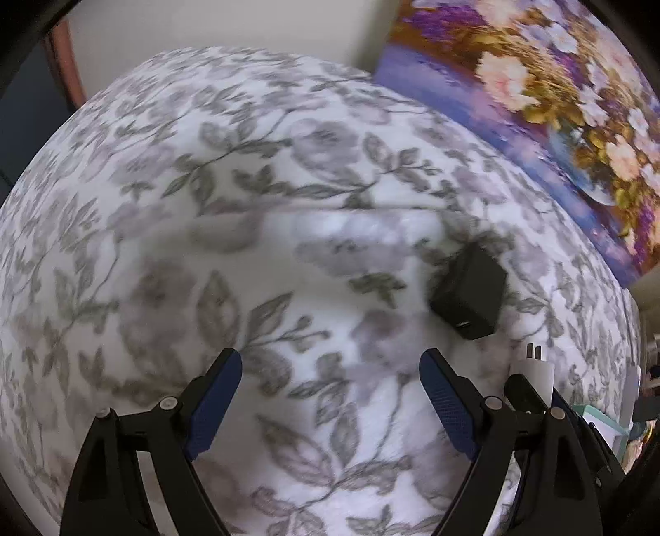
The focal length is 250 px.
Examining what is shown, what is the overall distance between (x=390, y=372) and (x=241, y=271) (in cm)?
10.8

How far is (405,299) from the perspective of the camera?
0.512 feet

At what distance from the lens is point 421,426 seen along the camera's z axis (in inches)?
5.13

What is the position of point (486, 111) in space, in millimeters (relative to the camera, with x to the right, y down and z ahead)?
(195, -212, 213)

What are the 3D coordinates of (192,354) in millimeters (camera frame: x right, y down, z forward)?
(-78, 41, 126)

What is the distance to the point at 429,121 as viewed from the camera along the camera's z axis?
0.234 meters

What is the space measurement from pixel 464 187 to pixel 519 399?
18.5cm

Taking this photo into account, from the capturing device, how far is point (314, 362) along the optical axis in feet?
0.446

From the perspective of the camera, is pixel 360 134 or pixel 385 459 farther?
pixel 360 134

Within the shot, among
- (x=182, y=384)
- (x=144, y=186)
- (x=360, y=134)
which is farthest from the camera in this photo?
(x=360, y=134)

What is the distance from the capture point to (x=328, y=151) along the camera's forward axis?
7.49 inches

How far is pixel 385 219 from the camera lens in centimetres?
15.7

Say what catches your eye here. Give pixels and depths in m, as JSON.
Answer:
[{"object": "white charger", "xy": [536, 371], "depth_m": 0.120}, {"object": "black charger", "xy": [470, 297], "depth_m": 0.131}]

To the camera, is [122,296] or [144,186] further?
[144,186]

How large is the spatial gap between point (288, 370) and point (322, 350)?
0.072 feet

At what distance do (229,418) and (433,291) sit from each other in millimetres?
149

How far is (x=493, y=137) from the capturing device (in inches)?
9.22

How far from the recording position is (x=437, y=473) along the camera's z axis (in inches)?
4.70
